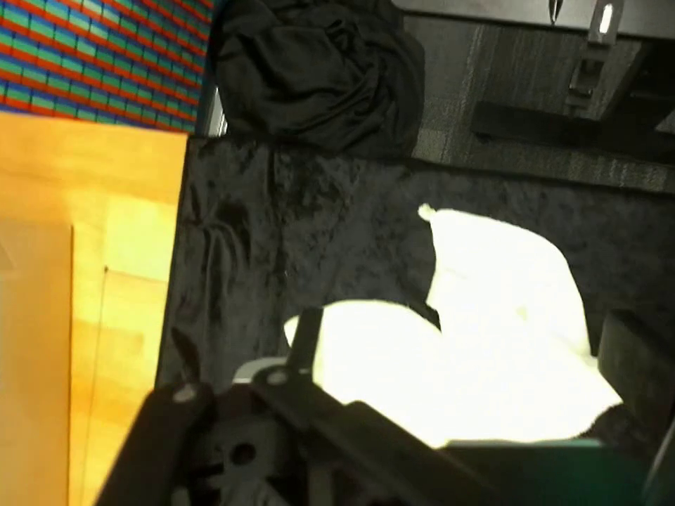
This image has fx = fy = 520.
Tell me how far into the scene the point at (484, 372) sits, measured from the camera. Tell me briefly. The camera sees the point at (484, 372) at a depth of 35.4 centimetres.
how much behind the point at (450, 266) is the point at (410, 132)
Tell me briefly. The front-to-back separation from the point at (450, 266) back to the point at (410, 132) is 95.4 centimetres.
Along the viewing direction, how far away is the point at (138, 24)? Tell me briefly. Looking through the camera, the point at (138, 24) is about 111.6 centimetres away.
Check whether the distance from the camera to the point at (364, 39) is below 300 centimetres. yes
